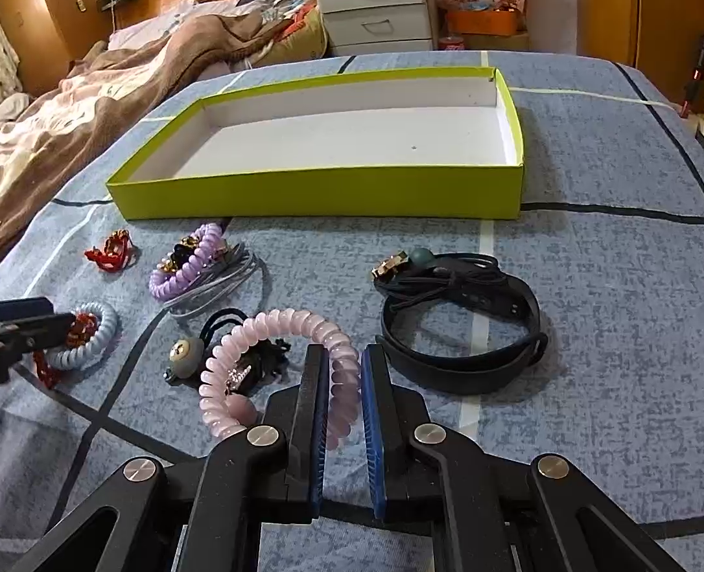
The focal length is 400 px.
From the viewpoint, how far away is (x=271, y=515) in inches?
2.55

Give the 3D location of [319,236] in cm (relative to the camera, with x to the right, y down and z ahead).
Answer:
(-1.8, -2.7, 21.3)

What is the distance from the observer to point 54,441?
0.475ft

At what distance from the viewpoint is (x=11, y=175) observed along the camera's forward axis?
597mm

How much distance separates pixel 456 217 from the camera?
202 millimetres

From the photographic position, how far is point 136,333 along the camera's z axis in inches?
7.36

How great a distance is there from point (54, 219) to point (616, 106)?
508 mm

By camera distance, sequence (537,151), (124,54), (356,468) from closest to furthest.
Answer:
1. (356,468)
2. (537,151)
3. (124,54)

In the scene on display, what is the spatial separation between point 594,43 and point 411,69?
4.222 feet

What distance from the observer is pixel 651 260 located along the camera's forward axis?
0.157m

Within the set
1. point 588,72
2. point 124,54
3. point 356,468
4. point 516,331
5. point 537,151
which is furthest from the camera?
point 124,54

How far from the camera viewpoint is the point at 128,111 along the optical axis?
2.272 ft

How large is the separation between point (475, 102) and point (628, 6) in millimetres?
889

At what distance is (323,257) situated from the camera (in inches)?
7.96

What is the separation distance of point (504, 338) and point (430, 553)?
87mm

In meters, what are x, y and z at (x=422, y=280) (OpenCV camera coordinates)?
(0.029, -0.002, 0.164)

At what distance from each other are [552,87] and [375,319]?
281 mm

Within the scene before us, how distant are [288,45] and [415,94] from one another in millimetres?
1041

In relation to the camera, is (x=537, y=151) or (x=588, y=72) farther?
(x=588, y=72)

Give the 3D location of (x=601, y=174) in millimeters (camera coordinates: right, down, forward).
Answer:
(155, -66, 205)

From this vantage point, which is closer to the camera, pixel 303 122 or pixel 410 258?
pixel 410 258

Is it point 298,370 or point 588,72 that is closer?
point 298,370

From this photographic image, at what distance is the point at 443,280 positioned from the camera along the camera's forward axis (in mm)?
163
